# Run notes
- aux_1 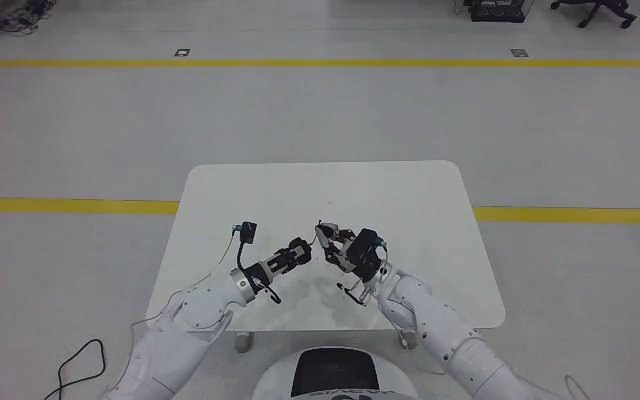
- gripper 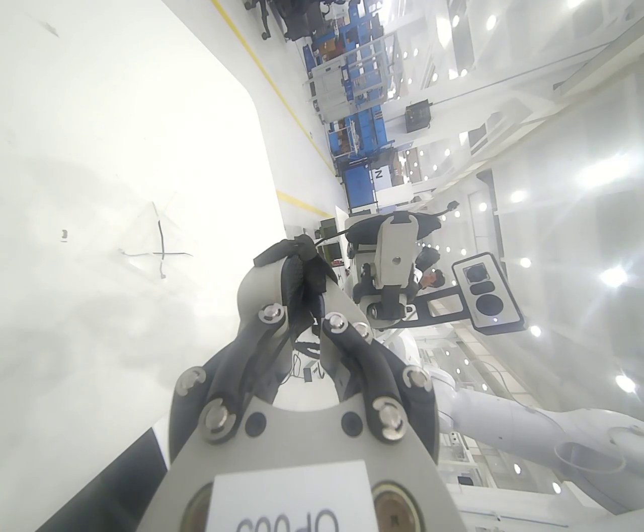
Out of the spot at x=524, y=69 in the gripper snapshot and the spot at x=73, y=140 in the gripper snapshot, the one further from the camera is the spot at x=524, y=69 in the gripper snapshot.
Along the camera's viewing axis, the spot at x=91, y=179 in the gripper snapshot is 0.233m out.
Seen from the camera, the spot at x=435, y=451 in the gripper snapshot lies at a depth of 0.060m.
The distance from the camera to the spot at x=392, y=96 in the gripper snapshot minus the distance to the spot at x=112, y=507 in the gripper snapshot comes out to 4.899m.
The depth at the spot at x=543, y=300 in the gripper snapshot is 4.298m.
